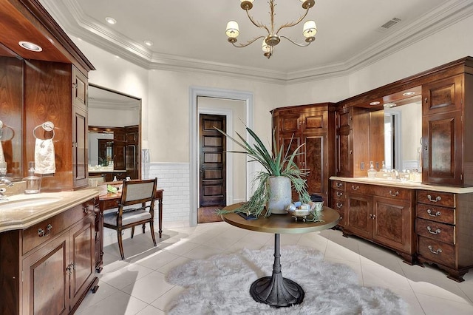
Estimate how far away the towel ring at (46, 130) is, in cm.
201.4
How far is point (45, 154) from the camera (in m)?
1.97
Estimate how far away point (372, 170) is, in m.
3.63
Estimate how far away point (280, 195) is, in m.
1.82
